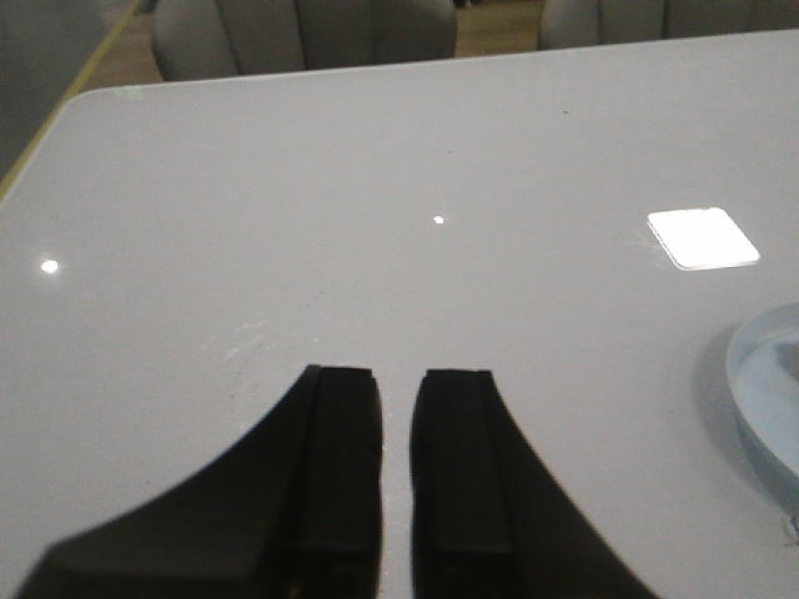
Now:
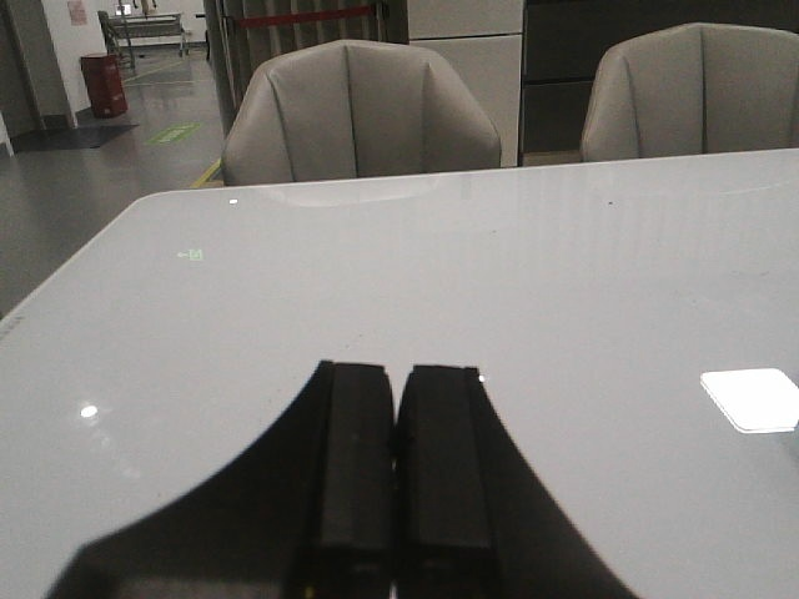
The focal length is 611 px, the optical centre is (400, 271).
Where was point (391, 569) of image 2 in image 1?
on the gripper
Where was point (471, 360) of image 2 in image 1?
hidden
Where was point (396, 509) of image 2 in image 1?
on the gripper
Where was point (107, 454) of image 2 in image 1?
hidden
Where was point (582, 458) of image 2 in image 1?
hidden
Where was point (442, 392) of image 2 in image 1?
on the gripper
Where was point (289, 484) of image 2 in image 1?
on the gripper
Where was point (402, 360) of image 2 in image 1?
hidden
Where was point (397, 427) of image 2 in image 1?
on the gripper
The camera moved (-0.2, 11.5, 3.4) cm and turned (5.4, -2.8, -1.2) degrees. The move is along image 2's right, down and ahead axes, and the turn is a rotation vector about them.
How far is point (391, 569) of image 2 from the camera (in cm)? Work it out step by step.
In image 1: it moves with the camera, so can't triangulate
Depth by eye ≈ 6.9 cm
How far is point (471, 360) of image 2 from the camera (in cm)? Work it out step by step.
In image 1: hidden, so can't triangulate
Depth by eye ≈ 43.0 cm
